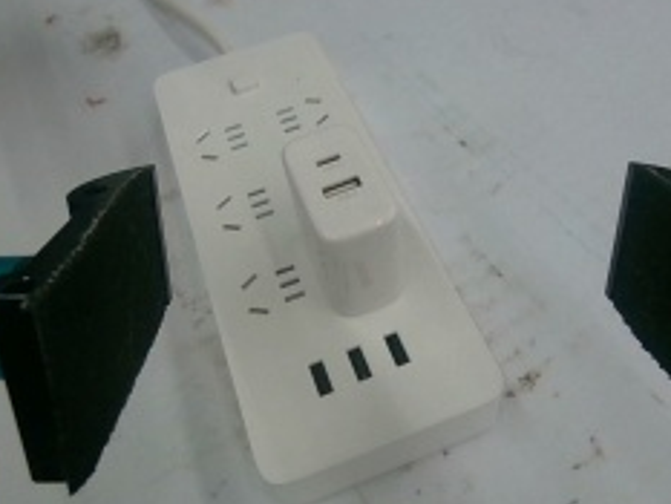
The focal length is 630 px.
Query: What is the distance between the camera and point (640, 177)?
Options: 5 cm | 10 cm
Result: 10 cm
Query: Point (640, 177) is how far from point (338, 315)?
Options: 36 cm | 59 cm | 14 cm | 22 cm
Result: 14 cm
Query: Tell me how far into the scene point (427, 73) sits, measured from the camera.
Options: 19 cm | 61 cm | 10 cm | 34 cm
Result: 34 cm
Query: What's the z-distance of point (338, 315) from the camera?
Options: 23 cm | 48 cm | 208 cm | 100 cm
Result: 23 cm
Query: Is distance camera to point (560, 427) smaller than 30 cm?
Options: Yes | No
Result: Yes
